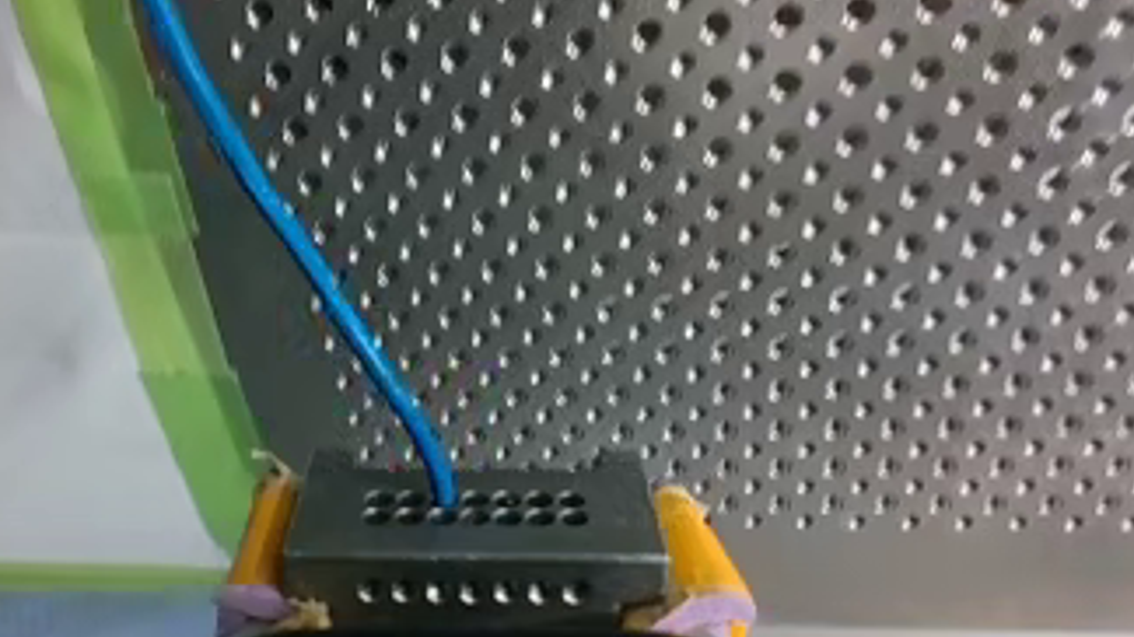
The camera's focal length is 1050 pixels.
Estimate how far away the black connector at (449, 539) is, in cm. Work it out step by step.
True span ≈ 4.1 cm
Endpoints: (285, 539), (659, 539)
Span in the image = 659 - 285 = 374 px
Distance from the camera = focal length × true span / span in the image = 1050 × 4.1 / 374 = 11.5 cm
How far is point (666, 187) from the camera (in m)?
0.351
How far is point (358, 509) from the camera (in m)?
0.120
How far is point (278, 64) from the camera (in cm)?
35.1
